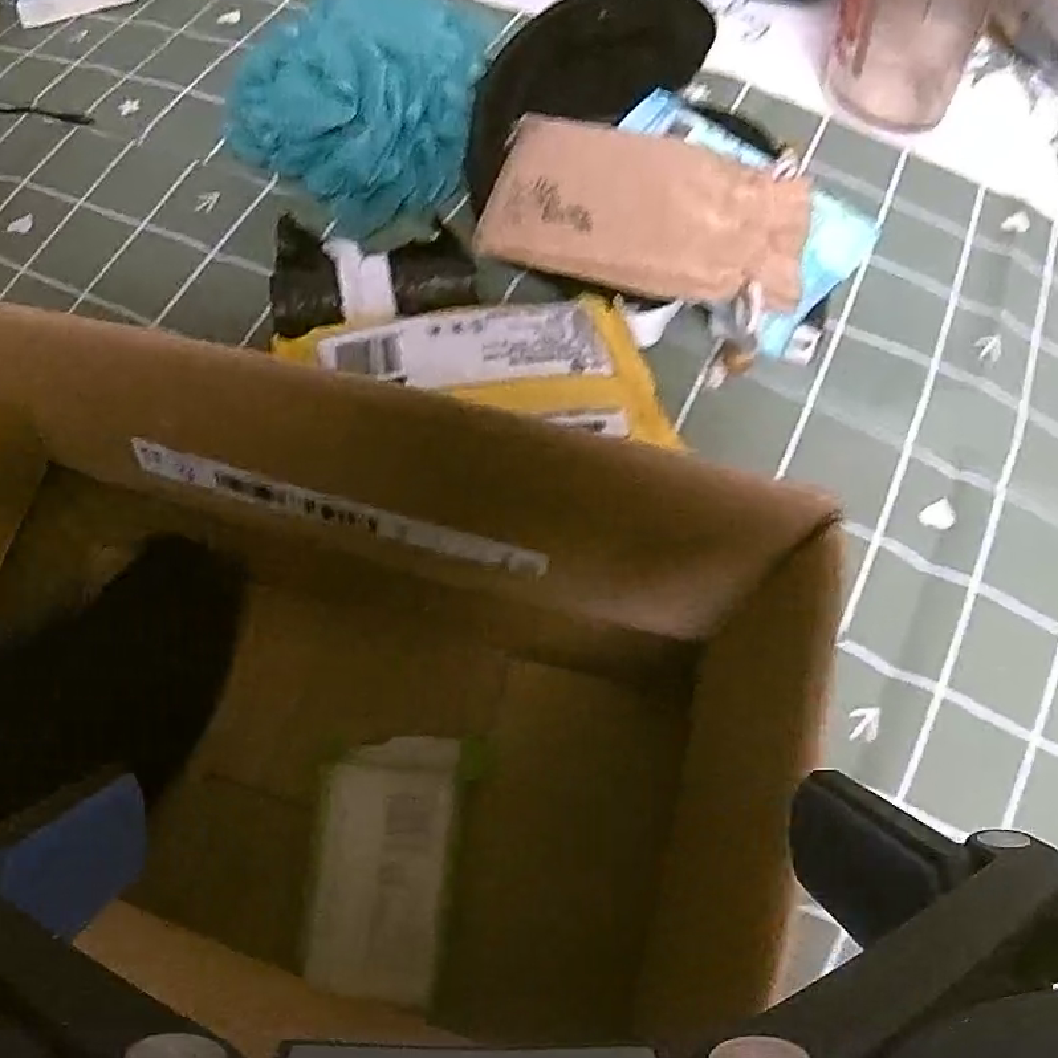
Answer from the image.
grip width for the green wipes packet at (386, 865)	4.8 centimeters
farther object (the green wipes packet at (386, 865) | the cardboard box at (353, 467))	The green wipes packet
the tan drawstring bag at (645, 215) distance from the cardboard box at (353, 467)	17.9 centimeters
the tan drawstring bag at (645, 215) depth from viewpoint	36.6 centimeters
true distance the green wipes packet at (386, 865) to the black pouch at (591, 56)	34.3 centimeters
